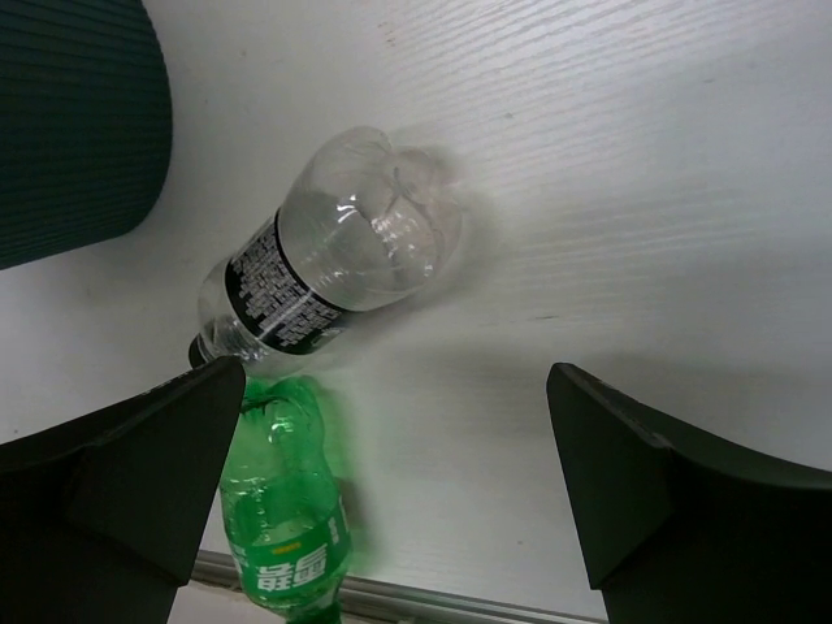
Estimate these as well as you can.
How far does the arm still need to advance before the fingertips are even with the bottle @ 365,226, in meters? Digits only.
0.057
For the bottle @ 365,226, what's the left/right correction for the gripper, in meters?
0.012 left
